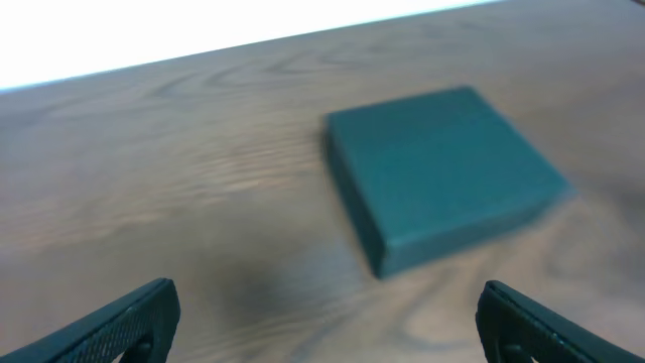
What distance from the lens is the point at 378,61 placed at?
23.77 inches

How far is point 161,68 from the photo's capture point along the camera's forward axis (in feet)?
1.91

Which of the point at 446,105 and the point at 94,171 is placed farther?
the point at 94,171

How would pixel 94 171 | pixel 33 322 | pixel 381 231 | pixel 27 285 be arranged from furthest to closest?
pixel 94 171 → pixel 27 285 → pixel 33 322 → pixel 381 231

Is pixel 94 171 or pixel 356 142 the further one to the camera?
pixel 94 171

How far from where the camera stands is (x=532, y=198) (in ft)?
1.03

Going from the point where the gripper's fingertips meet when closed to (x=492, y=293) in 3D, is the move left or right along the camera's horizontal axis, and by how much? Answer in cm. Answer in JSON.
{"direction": "right", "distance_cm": 4.6}

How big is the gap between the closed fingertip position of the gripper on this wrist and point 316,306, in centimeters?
25.4

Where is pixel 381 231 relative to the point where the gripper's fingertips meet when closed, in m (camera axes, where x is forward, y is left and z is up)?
(0.198, -0.051, -0.011)

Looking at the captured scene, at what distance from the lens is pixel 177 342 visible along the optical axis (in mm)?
309

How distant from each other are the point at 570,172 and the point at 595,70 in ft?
0.97

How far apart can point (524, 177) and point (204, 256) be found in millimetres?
348

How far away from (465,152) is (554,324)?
0.30 m

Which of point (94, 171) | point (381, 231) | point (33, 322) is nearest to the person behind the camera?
point (381, 231)

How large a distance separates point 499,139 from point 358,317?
0.24 meters

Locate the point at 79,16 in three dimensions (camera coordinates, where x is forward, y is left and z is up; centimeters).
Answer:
(53.4, 40.6, 27.2)

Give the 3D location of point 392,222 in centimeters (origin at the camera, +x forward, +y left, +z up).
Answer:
(29.8, -6.1, -3.7)

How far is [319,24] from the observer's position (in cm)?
68.6

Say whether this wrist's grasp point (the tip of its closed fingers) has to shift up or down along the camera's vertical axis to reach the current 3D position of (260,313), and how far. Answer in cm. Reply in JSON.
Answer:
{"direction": "down", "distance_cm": 9.8}

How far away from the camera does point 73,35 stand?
0.55 metres

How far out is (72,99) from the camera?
52.6 centimetres

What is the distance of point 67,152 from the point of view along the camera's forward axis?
1.491 feet

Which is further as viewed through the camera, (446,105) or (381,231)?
(446,105)

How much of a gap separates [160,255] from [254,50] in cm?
42.2

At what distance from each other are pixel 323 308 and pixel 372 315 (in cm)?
5.0

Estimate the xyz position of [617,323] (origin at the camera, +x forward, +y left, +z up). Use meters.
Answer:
(0.326, -0.294, -0.142)

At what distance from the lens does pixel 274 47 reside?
0.63 meters
